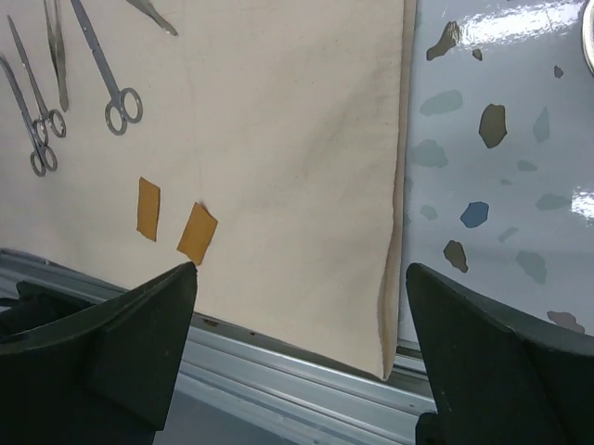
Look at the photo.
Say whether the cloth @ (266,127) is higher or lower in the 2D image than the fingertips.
higher
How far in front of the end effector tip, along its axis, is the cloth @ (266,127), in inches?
about 4.7 in
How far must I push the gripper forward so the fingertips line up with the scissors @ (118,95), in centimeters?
about 20.0 cm
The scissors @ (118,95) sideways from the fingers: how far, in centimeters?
15.6 cm left
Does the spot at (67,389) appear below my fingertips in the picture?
yes
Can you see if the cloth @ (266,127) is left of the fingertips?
yes
